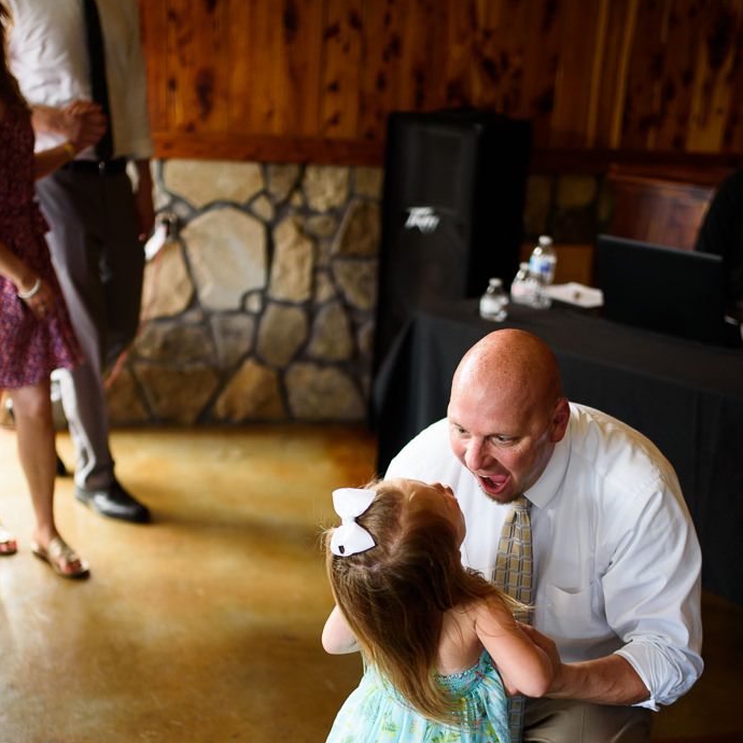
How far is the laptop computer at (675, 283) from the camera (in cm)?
261.3
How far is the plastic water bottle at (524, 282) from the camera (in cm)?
304.7
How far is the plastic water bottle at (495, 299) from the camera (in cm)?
286.7
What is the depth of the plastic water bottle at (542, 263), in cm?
308.4
